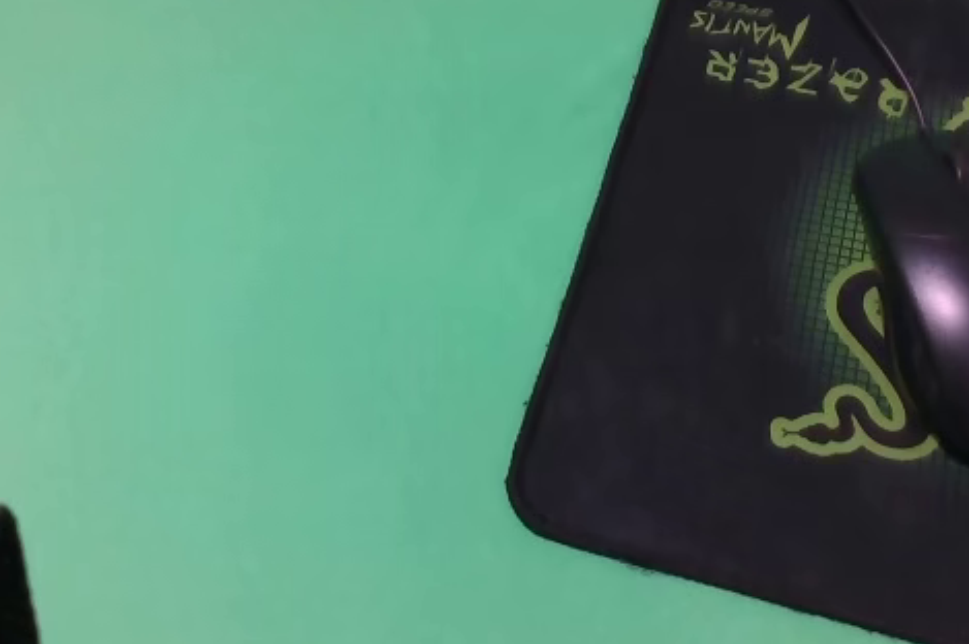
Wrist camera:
For alignment with the black mouse at (967, 219), the direction of travel is right.
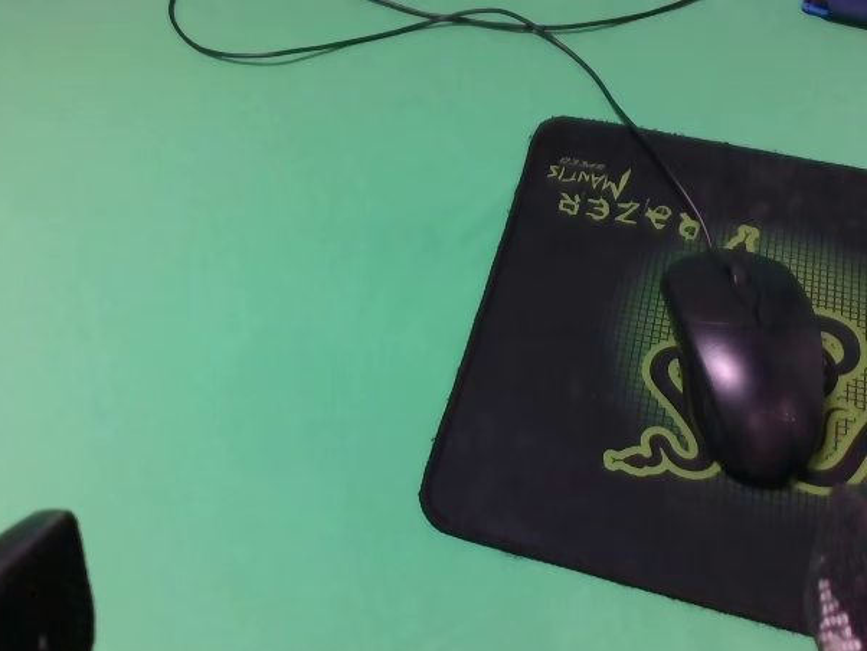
For alignment with the black mouse at (740, 311), the direction of travel is right.
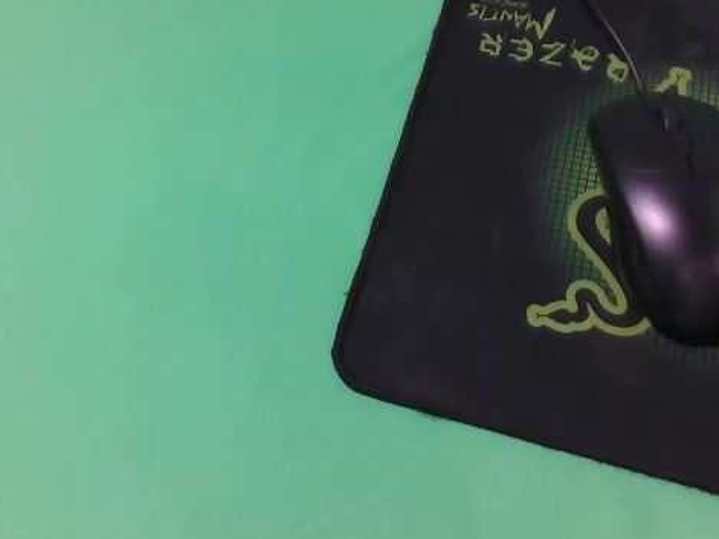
For alignment with the black mouse at (673, 161), the direction of travel is right.
